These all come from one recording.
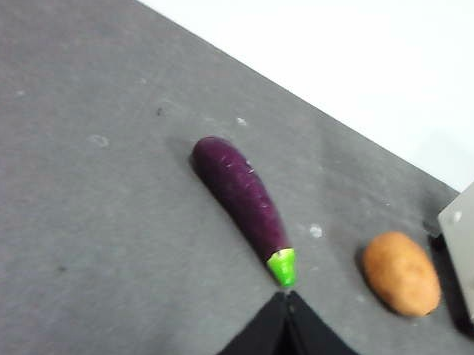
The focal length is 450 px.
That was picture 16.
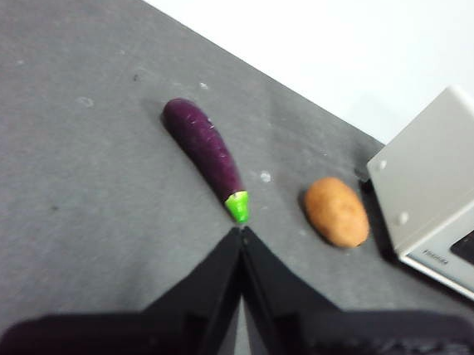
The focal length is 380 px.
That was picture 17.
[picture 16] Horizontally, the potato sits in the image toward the right.
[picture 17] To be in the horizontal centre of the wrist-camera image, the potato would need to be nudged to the left.
